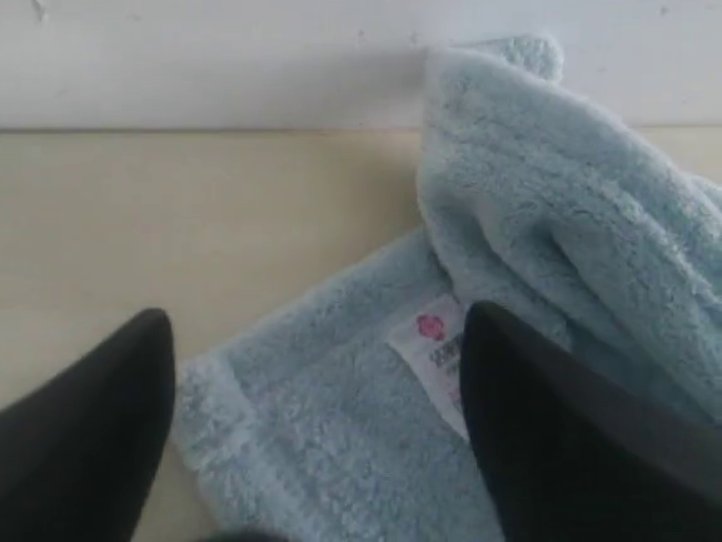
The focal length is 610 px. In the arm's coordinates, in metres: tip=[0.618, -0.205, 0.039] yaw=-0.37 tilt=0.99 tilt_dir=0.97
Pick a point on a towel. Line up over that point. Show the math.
Towel: pixel (319, 429)
Spot straight below the gripper: (264, 437)
Error right in the image: about 0.014 m
Error up in the image: about 0.003 m
Image right, in the arm's axes = (cos(yaw), sin(yaw)) = (cos(-0.37), sin(-0.37)) = (0.932, -0.362)
Image up, in the arm's axes = (-sin(yaw), cos(yaw)) = (0.362, 0.932)
Move = error right * image right + error up * image up = 0.014 * (0.932, -0.362) + 0.003 * (0.362, 0.932) = (0.014, -0.002) m
New position = tip + move = (0.618, -0.205) + (0.014, -0.002) = (0.632, -0.207) m
Distance to move = sqrt(0.014^2 + (-0.002)^2) = 0.014 m
Lined up before the move (within 0.02 m)? 0.014 < 0.02, so yes
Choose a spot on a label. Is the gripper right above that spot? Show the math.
Label: pixel (428, 336)
Spot straight below the gripper: (264, 437)
Error right in the image: about 0.045 m
Error up in the image: about 0.030 m
Image right, in the arm's axes = (cos(yaw), sin(yaw)) = (cos(-0.37), sin(-0.37)) = (0.932, -0.362)
Image up, in the arm's axes = (-sin(yaw), cos(yaw)) = (0.362, 0.932)
Move = error right * image right + error up * image up = 0.045 * (0.932, -0.362) + 0.030 * (0.362, 0.932) = (0.053, 0.012) m
New position = tip + move = (0.618, -0.205) + (0.053, 0.012) = (0.671, -0.193) m
Distance to move = sqrt(0.053^2 + 0.012^2) = 0.054 m
Lined up (within 0.02 m)? 0.054 >= 0.02, so no
